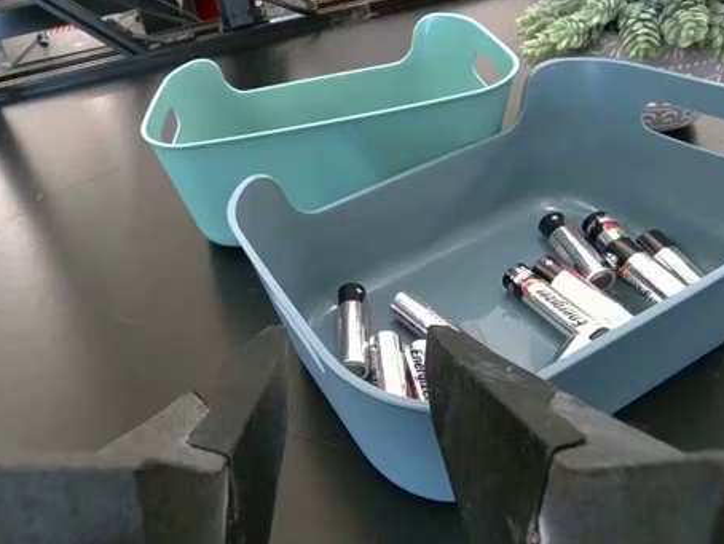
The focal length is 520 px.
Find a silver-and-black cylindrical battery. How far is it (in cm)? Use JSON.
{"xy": [565, 240], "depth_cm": 25.5}
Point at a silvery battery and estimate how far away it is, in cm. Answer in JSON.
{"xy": [602, 307], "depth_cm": 21.8}
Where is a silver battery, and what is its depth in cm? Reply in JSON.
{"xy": [410, 308], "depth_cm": 24.0}
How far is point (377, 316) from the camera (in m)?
0.25
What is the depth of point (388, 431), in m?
0.14
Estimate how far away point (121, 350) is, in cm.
26.2
